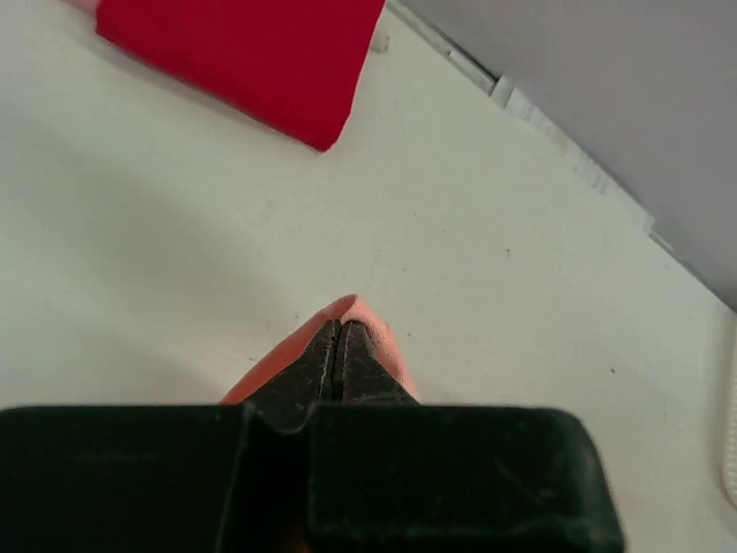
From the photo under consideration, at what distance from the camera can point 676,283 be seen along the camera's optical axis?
2.101 ft

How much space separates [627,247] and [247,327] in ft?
1.706

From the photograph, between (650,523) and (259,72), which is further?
(650,523)

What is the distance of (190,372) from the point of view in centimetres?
33.8

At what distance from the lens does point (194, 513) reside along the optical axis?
0.100ft

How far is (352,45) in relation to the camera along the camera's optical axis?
414 mm

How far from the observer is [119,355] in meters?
0.319

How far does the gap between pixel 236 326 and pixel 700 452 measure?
624mm

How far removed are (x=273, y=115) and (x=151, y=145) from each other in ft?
0.335

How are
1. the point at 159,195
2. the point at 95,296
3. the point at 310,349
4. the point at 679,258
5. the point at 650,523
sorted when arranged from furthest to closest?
the point at 679,258, the point at 650,523, the point at 159,195, the point at 95,296, the point at 310,349

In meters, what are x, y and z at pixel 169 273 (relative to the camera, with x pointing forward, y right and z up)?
(0.345, -0.145, 0.006)

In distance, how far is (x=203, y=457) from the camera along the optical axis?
33 millimetres

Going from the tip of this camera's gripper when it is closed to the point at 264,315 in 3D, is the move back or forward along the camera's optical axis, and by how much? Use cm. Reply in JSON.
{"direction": "forward", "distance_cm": 22.1}

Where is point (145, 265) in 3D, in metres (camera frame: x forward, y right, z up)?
(0.338, -0.161, 0.012)

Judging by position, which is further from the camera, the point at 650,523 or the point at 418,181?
the point at 650,523

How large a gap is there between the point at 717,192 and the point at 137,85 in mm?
693

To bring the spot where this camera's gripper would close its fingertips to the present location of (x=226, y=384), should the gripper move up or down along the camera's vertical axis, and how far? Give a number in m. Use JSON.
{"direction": "down", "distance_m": 0.063}

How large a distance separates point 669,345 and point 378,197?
46.5 cm

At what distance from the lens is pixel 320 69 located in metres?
0.392

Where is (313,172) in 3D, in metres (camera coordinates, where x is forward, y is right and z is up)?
(0.416, -0.042, 0.100)

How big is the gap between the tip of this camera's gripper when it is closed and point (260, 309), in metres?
0.234

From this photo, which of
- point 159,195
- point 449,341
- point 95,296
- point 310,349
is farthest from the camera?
point 449,341

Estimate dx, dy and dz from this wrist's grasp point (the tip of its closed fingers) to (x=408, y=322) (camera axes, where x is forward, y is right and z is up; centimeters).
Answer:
(28.1, 5.1, -2.2)

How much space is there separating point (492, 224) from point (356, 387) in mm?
448

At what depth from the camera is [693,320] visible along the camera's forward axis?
642 mm

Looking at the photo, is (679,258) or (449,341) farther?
(679,258)

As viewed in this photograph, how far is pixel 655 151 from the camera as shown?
1.892 feet
